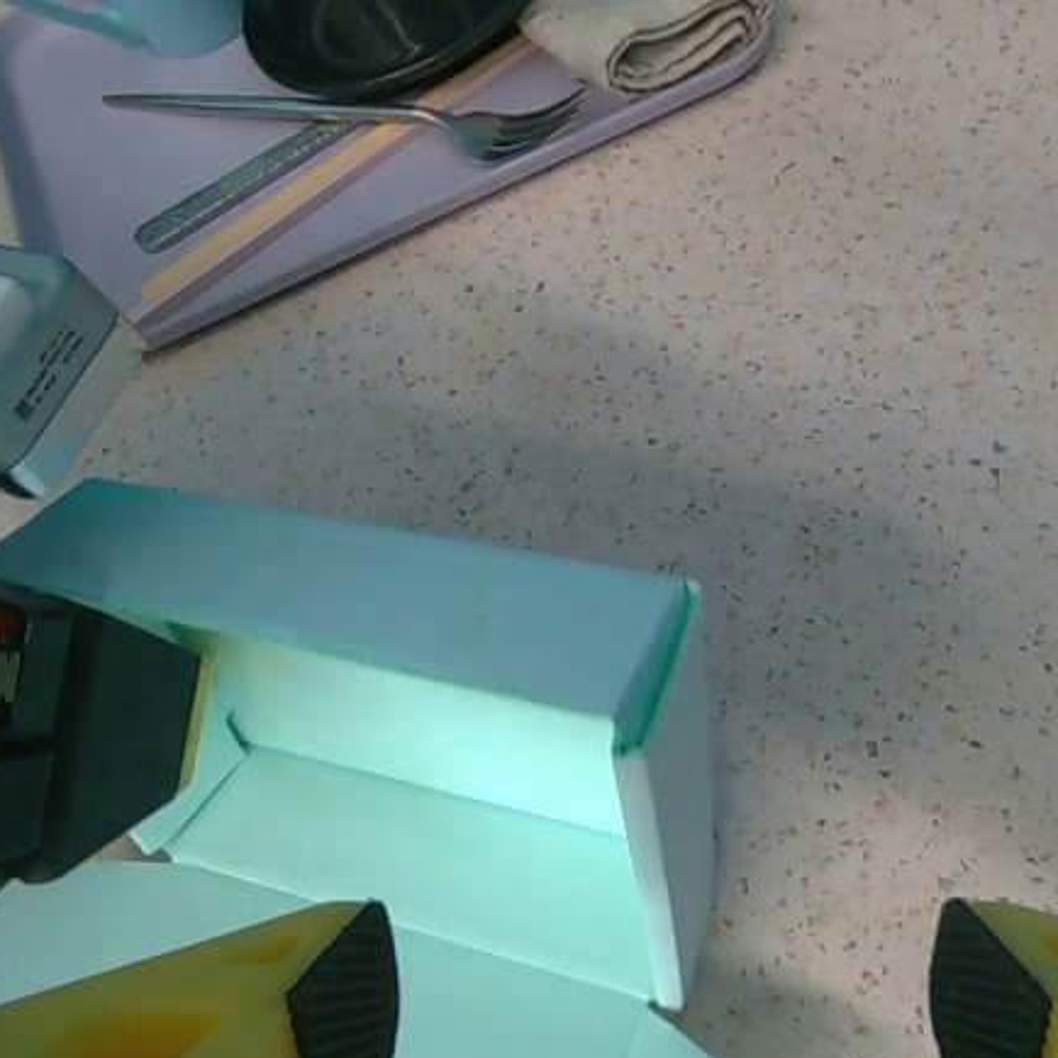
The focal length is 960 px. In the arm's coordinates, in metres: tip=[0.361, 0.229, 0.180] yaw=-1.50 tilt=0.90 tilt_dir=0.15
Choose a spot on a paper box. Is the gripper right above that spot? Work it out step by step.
Paper box: at (396, 754)
Spot straight below the gripper: (732, 1003)
Gap right in the picture ≈ -0.090 m
Gap up in the picture ≈ 0.065 m
Picture right, in the arm's axes = (cos(yaw), sin(yaw)) = (cos(-1.50), sin(-1.50)) = (0.071, -0.997)
Picture up, in the arm's axes = (-sin(yaw), cos(yaw)) = (0.997, 0.071)
Move = gap right * picture right + gap up * picture up = -0.090 * (0.071, -0.997) + 0.065 * (0.997, 0.071) = (0.058, 0.094) m
Target = tip + move = (0.361, 0.229) + (0.058, 0.094) = (0.419, 0.323) m
Length of the move = sqrt(0.058^2 + 0.094^2) = 0.110 m
Lined up (within 0.02 m)? 0.110 >= 0.02, so no
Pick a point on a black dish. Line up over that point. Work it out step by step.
Black dish: at (342, 49)
Spot straight below the gripper: (732, 1003)
Gap right in the picture ≈ -0.141 m
Gap up in the picture ≈ 0.355 m
Picture right, in the arm's axes = (cos(yaw), sin(yaw)) = (cos(-1.50), sin(-1.50)) = (0.071, -0.997)
Picture up, in the arm's axes = (-sin(yaw), cos(yaw)) = (0.997, 0.071)
Move = gap right * picture right + gap up * picture up = -0.141 * (0.071, -0.997) + 0.355 * (0.997, 0.071) = (0.344, 0.166) m
Target = tip + move = (0.361, 0.229) + (0.344, 0.166) = (0.705, 0.395) m
Length of the move = sqrt(0.344^2 + 0.166^2) = 0.382 m
Lined up to begin with (within 0.02 m)? 0.382 >= 0.02, so no
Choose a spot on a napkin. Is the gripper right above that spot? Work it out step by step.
Napkin: at (630, 47)
Spot straight below the gripper: (732, 1003)
Gap right in the picture ≈ -0.022 m
Gap up in the picture ≈ 0.320 m
Picture right, in the arm's axes = (cos(yaw), sin(yaw)) = (cos(-1.50), sin(-1.50)) = (0.071, -0.997)
Picture up, in the arm's axes = (-sin(yaw), cos(yaw)) = (0.997, 0.071)
Move = gap right * picture right + gap up * picture up = -0.022 * (0.071, -0.997) + 0.320 * (0.997, 0.071) = (0.317, 0.045) m
Target = tip + move = (0.361, 0.229) + (0.317, 0.045) = (0.678, 0.274) m
Length of the move = sqrt(0.317^2 + 0.045^2) = 0.320 m
Lined up (within 0.02 m)? 0.320 >= 0.02, so no
